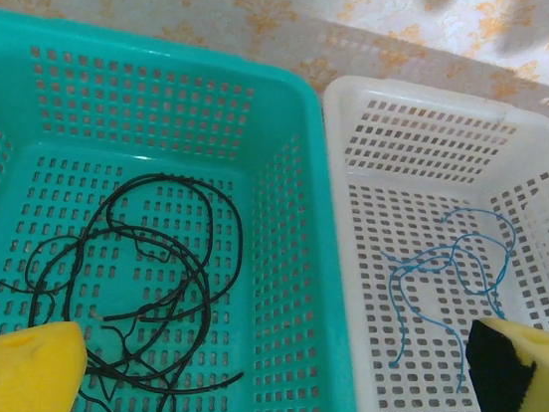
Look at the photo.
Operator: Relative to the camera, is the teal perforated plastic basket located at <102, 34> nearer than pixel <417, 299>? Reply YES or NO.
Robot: YES
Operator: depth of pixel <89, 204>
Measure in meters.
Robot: It's 0.316 meters away.
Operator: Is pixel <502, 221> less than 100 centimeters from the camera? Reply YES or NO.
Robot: YES
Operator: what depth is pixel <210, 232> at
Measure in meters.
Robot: Estimated at 0.330 meters.
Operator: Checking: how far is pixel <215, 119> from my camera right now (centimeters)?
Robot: I'd say 33.1 centimeters.
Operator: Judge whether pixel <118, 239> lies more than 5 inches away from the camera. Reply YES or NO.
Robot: YES
